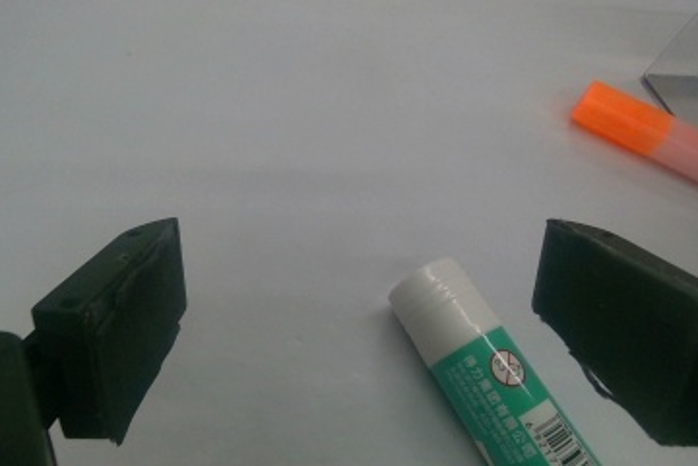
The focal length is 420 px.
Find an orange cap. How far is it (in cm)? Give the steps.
Pixel: (611, 113)
Edge pixels: (613, 139), (632, 98)
Size in pixels = sqrt((632 - 613)**2 + (139 - 98)**2) = 45 px
True size ~ 2.1 cm
Distance = focal length * true size / size in pixels = 420 * 2.1 / 45 = 19.6 cm
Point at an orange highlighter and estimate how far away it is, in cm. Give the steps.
Pixel: (640, 127)
Edge pixels: (648, 157), (668, 115)
Size in pixels = sqrt((668 - 648)**2 + (157 - 115)**2) = 47 px
True size ~ 2.2 cm
Distance = focal length * true size / size in pixels = 420 * 2.2 / 47 = 19.7 cm
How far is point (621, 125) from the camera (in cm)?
20.1
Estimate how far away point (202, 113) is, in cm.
19.3
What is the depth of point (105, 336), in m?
0.06
